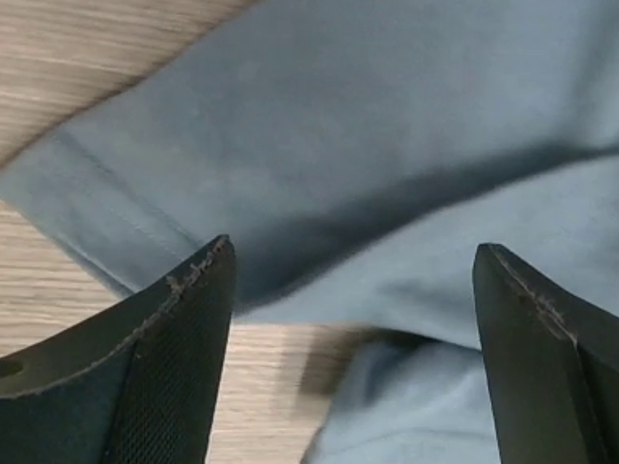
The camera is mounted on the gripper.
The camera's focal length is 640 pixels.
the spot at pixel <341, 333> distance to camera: 211 millimetres
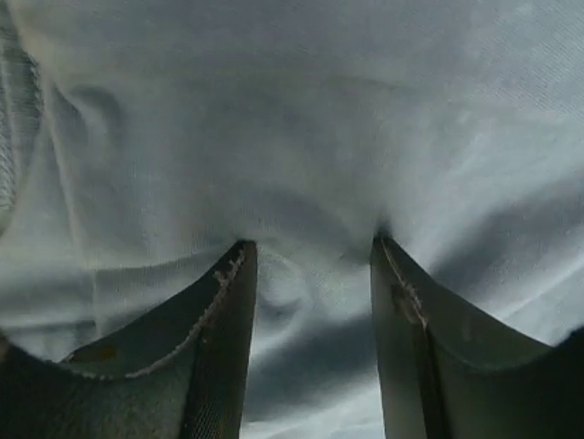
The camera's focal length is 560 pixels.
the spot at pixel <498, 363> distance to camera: 69 millimetres
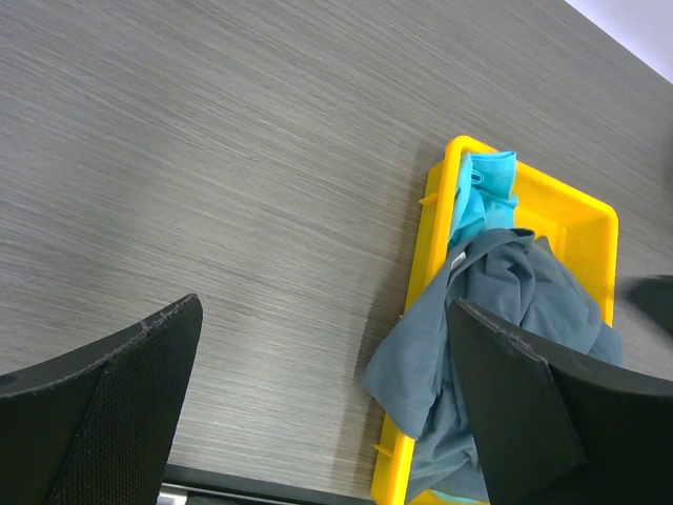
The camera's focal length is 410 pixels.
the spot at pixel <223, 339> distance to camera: 352 millimetres
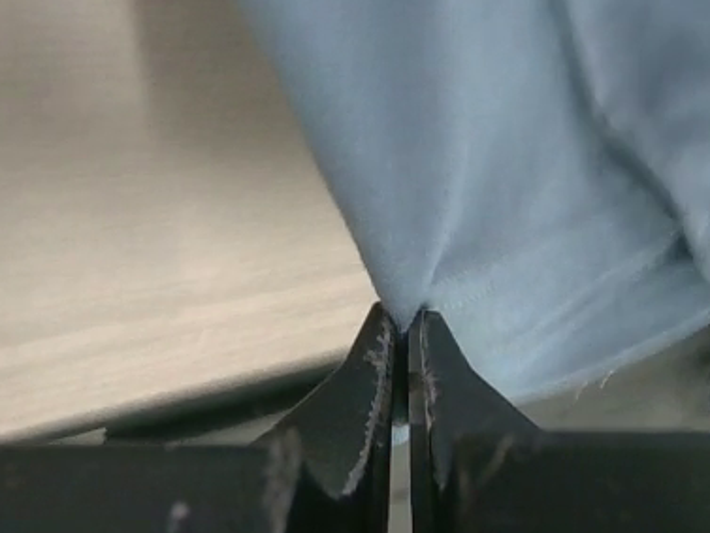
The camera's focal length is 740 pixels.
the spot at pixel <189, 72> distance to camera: 246 millimetres
